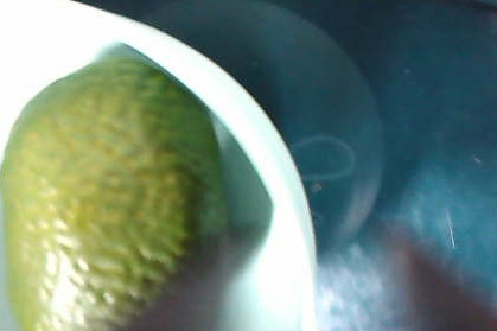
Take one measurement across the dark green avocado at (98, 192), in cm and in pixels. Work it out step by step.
Physical size ≈ 5.9 cm
Edge pixels: (6, 287), (194, 96)
Apparent size = √((194 - 6)² + (287 - 96)²) = 268 px
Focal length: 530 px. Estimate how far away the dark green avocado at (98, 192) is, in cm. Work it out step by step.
Distance from the camera = focal length · physical size / apparent size = 530 · 5.9 / 268 = 11.7 cm
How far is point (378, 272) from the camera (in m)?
0.151
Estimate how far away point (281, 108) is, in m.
0.148
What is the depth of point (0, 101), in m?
0.130
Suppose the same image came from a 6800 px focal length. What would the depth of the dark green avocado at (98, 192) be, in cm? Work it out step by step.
Distance from the camera = focal length · physical size / apparent size = 6800 · 5.9 / 268 = 149.7 cm
